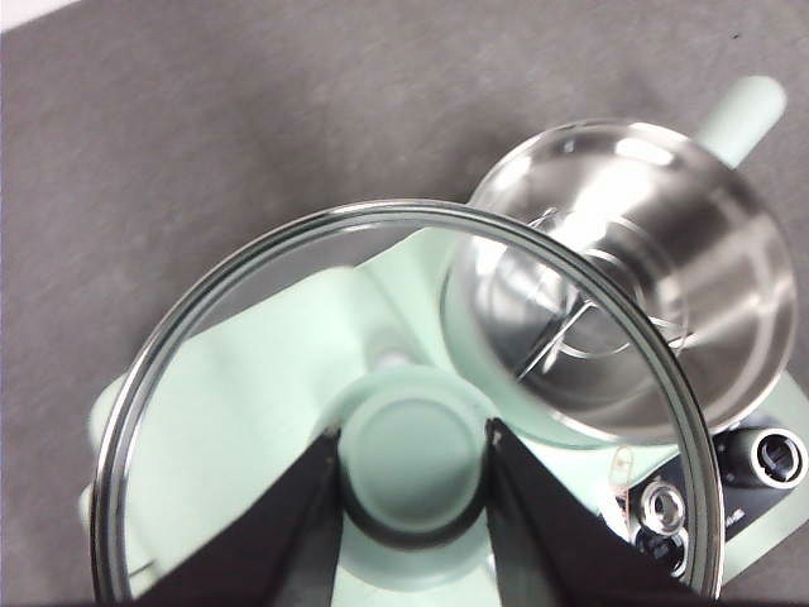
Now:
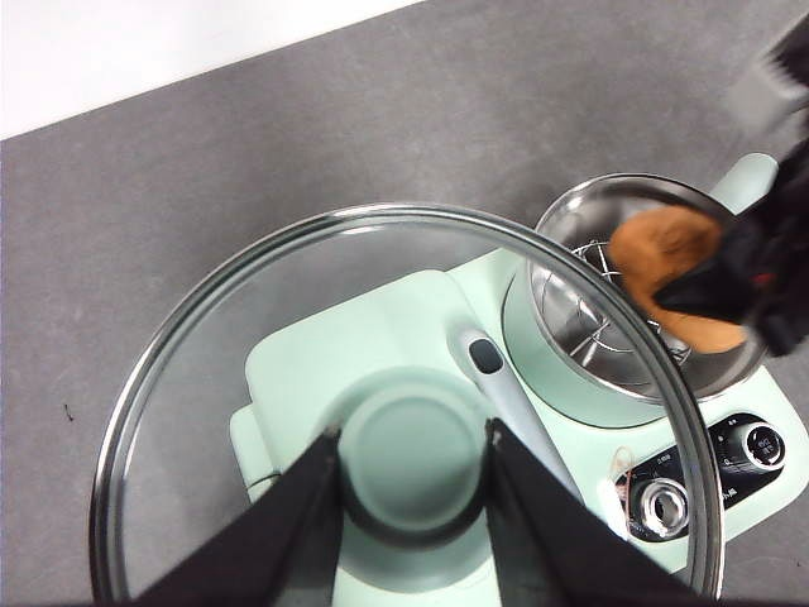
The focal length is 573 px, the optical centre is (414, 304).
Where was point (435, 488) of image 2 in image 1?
moved
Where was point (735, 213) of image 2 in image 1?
[732, 164]
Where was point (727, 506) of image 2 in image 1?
[735, 530]
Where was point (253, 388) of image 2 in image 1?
hidden
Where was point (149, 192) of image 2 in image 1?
out of view
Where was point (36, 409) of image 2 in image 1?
out of view
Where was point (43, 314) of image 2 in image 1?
out of view
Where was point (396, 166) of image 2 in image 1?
[297, 122]
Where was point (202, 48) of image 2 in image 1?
out of view
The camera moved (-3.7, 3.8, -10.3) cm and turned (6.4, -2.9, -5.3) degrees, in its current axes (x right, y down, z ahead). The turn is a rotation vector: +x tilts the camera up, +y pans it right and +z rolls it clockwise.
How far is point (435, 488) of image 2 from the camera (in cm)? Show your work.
Match in image 1: it moved, so can't triangulate
Estimated depth ≈ 10.5 cm
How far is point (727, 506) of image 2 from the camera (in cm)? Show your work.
Match in image 1: (735, 530)
Lens distortion: small
Corrected for the turn = (735, 530) rotated by (-6.4, 2.9, 5.3) degrees = (766, 650)
Shift in y = 650 − 506 = 144 px
Pixels from centre = 650 − 304 = 346 px
Depth = (focal length × move down − pixels from centre × move ahead) ÷ shift = (573 × 3.8 − 346 × (-10.3)) ÷ 144 = (2177.4 − (-3563.8)) ÷ 144 = 5741.2 ÷ 144 = 39.9 cm
